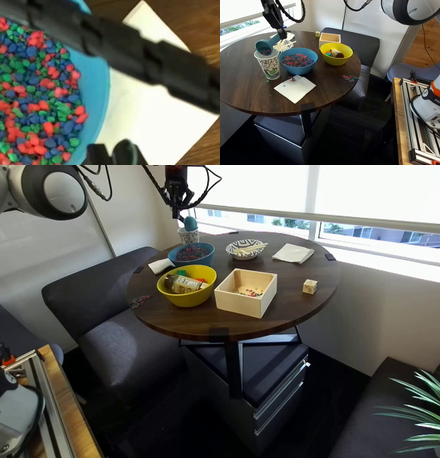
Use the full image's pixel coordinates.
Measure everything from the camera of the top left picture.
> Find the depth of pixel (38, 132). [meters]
0.291 meters
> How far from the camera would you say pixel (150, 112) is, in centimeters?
36.2 centimeters
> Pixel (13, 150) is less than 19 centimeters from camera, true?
no
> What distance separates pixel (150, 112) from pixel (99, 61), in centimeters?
9.4 centimeters
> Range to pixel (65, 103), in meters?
0.301 meters
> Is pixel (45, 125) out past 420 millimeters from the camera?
no
